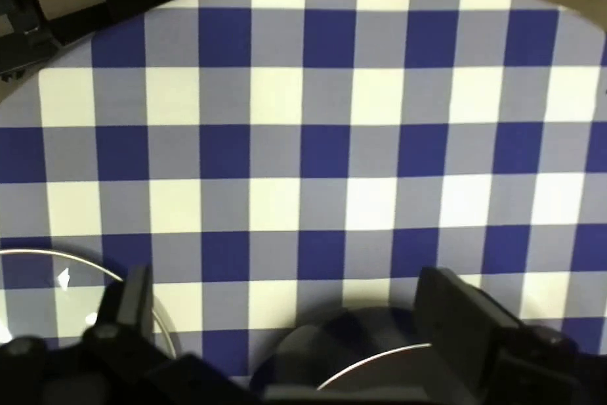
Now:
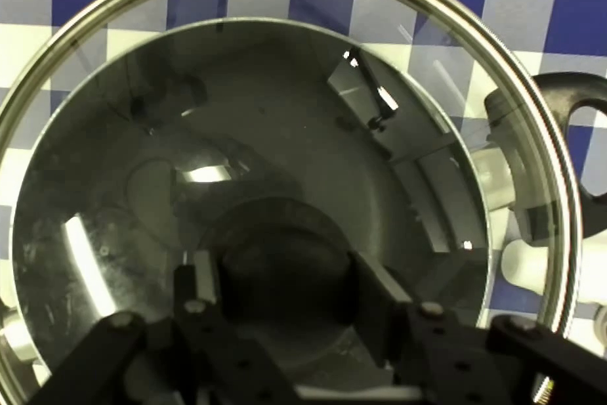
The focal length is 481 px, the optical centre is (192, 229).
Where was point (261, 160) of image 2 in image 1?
out of view
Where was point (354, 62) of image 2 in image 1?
hidden
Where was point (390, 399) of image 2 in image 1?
on the gripper
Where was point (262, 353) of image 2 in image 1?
on the gripper
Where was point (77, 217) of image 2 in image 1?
out of view
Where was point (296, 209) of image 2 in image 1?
out of view
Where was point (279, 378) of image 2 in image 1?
on the gripper
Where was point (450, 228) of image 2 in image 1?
out of view
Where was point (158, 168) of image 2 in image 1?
out of view
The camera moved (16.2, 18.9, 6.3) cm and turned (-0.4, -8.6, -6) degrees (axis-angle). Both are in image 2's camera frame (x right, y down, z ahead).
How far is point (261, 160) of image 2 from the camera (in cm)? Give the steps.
Match in image 1: out of view, so can't triangulate
Estimated depth ≈ 19.8 cm
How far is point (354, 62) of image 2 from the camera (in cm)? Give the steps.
Match in image 1: hidden, so can't triangulate
Estimated depth ≈ 19.4 cm
